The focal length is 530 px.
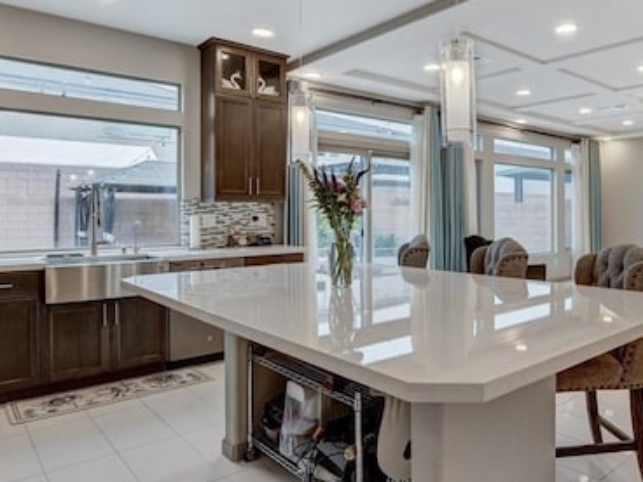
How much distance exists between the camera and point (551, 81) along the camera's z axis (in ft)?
18.1

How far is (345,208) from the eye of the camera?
2.60 m

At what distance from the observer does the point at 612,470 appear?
2362mm

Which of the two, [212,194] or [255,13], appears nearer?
[255,13]

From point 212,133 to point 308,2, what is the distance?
1.50 meters

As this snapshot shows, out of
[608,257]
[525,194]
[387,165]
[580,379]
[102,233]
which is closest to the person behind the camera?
[580,379]

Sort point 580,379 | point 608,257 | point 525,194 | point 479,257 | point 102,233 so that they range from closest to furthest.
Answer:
point 580,379 < point 608,257 < point 479,257 < point 102,233 < point 525,194

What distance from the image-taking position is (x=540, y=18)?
380 cm

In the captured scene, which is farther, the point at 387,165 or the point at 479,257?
the point at 387,165

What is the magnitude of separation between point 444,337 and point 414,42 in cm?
334

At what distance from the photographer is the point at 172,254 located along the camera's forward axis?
14.9 ft

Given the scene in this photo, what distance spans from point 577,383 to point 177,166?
155 inches

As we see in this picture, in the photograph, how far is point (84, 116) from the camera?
15.0ft

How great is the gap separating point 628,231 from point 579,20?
707 cm

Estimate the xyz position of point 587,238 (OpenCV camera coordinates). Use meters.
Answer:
(5.04, -0.05, 9.37)

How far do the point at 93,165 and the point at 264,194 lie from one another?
1378 millimetres

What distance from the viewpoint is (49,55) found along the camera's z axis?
435 cm

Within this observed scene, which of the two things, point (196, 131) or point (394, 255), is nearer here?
point (196, 131)

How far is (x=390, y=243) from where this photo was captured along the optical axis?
669cm

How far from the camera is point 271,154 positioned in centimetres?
511

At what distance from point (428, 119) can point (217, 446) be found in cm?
507

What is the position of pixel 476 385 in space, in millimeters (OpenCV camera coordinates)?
(337, 312, 1119)

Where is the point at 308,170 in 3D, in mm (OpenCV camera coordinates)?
(-50, -353, 2692)
